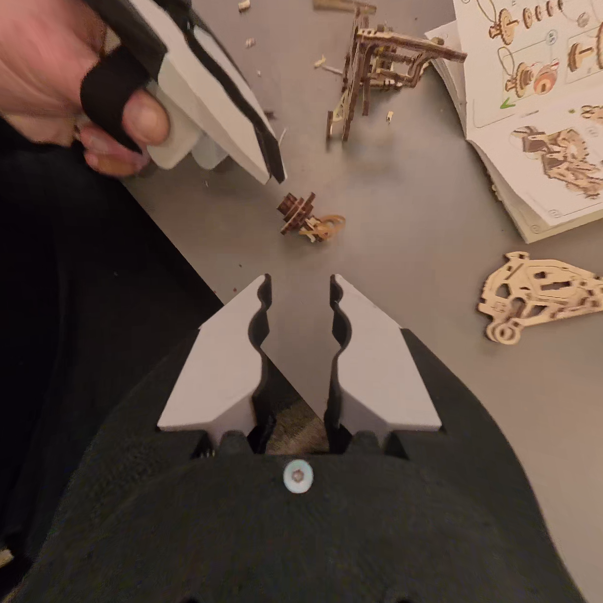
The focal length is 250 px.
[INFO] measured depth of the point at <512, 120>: 18.0 centimetres.
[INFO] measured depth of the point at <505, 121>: 18.1 centimetres.
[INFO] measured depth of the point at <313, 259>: 18.9 centimetres.
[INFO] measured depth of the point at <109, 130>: 13.7 centimetres.
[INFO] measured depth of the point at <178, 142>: 14.2 centimetres.
